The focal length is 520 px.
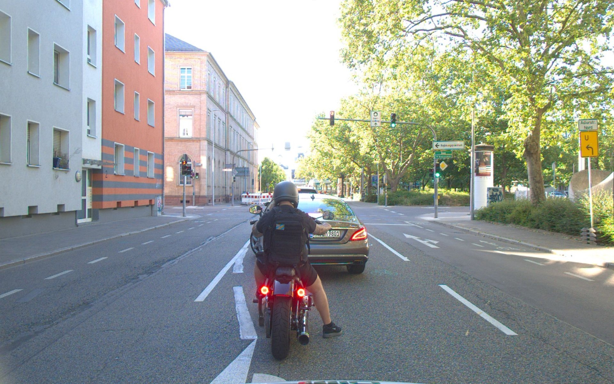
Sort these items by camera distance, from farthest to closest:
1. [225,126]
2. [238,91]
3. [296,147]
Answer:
[238,91] → [225,126] → [296,147]

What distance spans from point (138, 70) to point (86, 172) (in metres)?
7.27

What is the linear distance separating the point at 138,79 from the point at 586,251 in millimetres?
21856

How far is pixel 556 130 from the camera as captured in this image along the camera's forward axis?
27.0 m

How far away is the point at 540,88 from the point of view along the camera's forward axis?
19.3 m

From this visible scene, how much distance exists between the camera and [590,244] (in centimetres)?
1469

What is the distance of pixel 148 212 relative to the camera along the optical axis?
94.6 feet

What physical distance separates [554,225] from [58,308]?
1669 centimetres

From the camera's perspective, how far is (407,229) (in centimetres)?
2102

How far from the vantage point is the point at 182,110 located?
48.2 m

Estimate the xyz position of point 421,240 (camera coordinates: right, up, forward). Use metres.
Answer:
(3.52, -1.57, 16.59)

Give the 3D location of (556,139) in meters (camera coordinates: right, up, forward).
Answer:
(12.70, 2.45, 26.81)

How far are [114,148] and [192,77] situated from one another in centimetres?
2650

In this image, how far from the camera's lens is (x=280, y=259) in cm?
485

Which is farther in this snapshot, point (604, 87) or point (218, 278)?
point (604, 87)

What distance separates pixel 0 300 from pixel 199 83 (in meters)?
42.5

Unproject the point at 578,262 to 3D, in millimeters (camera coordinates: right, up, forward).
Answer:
(6145, -1616, 11916)

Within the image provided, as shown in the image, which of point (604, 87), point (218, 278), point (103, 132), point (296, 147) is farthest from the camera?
point (296, 147)

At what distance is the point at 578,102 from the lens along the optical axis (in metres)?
25.1

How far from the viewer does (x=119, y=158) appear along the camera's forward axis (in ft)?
80.3

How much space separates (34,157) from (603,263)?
1648cm

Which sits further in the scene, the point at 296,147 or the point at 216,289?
the point at 296,147

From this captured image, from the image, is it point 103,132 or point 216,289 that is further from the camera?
point 103,132
